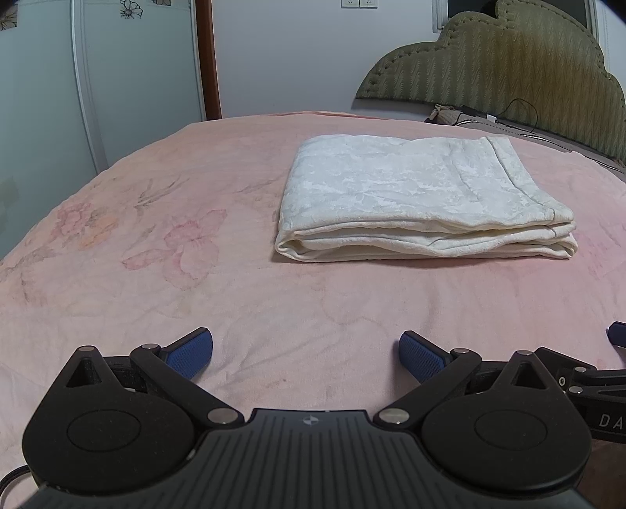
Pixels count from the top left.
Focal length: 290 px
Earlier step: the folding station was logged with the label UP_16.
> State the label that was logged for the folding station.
The folding station was logged with the label UP_16.
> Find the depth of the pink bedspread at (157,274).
~7.6 inches
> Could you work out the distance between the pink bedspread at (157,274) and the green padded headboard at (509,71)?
~62.7 inches
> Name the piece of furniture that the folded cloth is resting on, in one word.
Bed
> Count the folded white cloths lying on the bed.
Just one.
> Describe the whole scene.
A folded white cloth lies on a bed covered with a pale pink floral sheet. A greenish, scalloped headboard stands at the back right, and frosted sliding panels are on the left. Black gripper parts with blue pads show along the bottom edge.
